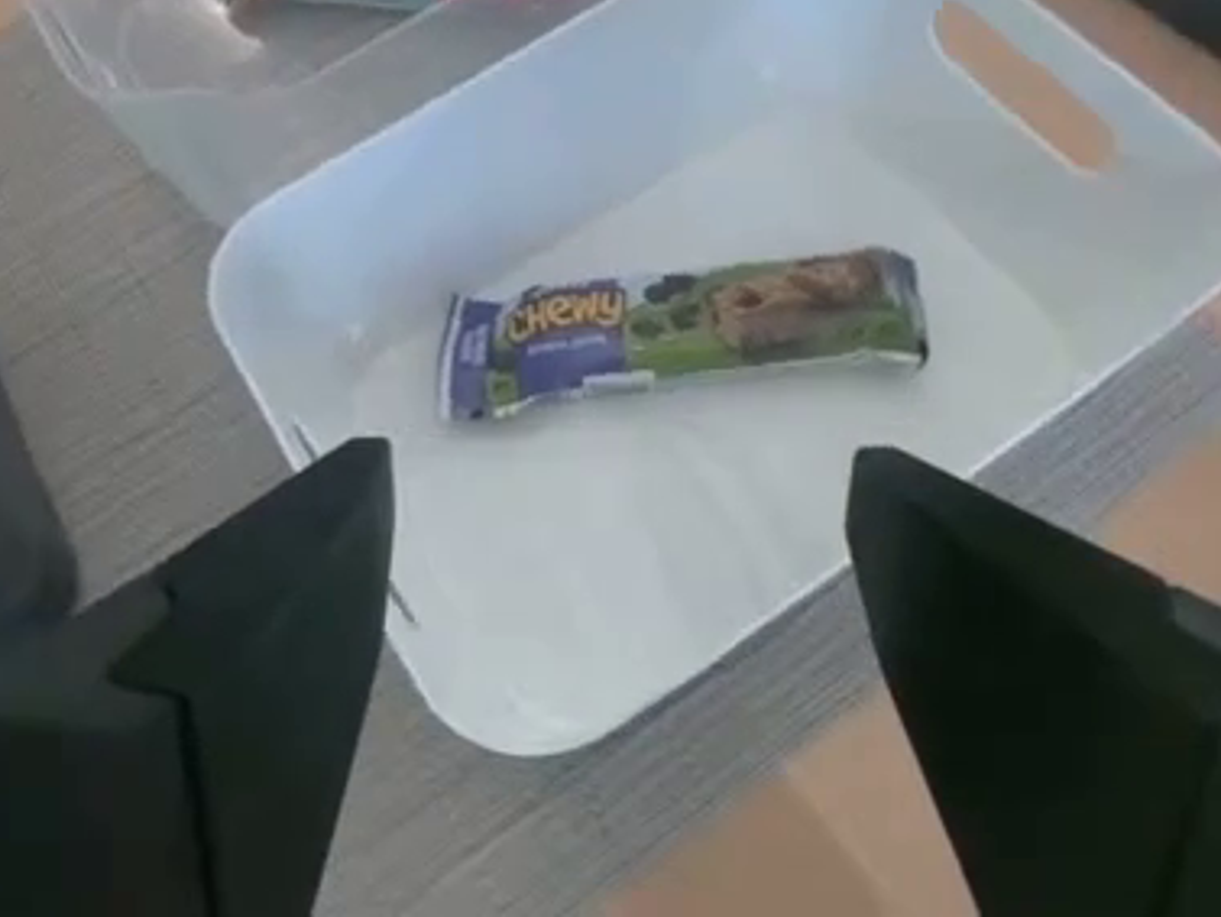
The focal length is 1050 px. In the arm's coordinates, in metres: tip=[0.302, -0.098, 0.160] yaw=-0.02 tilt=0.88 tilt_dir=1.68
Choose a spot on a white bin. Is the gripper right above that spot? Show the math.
White bin: pixel (1112, 238)
Where the gripper would land: (675, 749)
Error right in the image ≈ 0.116 m
Error up in the image ≈ 0.110 m
Image right, in the arm's axes = (cos(yaw), sin(yaw)) = (cos(-0.02), sin(-0.02)) = (1.000, -0.020)
Image up, in the arm's axes = (-sin(yaw), cos(yaw)) = (0.020, 1.000)
Move = error right × image right + error up × image up = 0.116 × (1.000, -0.020) + 0.110 × (0.020, 1.000) = (0.118, 0.108) m
New position = tip + move = (0.302, -0.098) + (0.118, 0.108) = (0.420, 0.010) m
Length of the move = √(0.118² + 0.108²) = 0.160 m
Lined up (within 0.02 m)? 0.160 ≥ 0.02, so no
